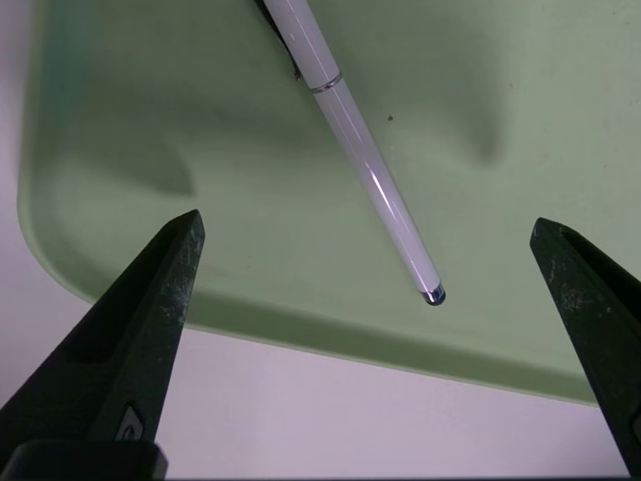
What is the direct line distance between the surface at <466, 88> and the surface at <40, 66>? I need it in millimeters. Best guess: 112 mm.
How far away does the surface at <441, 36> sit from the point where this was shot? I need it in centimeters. About 11.6 cm.
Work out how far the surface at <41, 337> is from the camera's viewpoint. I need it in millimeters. It's about 161 mm away.
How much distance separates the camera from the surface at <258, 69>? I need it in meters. I'd say 0.116 m.
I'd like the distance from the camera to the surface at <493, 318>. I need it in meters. About 0.182 m.
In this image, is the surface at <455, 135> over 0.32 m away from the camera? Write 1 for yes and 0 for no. 0
